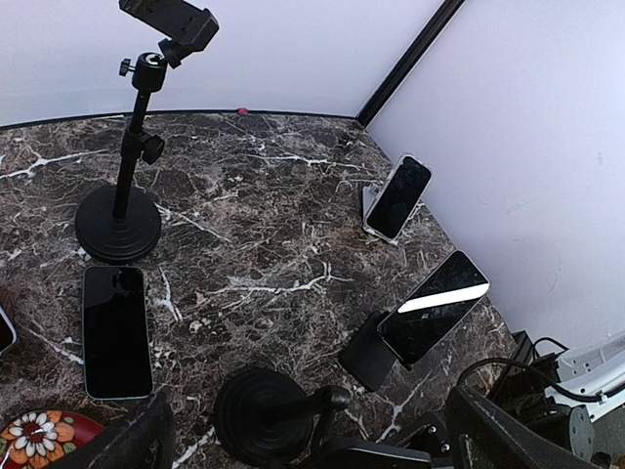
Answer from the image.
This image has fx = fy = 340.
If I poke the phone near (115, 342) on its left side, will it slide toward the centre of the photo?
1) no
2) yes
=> 2
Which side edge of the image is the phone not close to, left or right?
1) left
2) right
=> 2
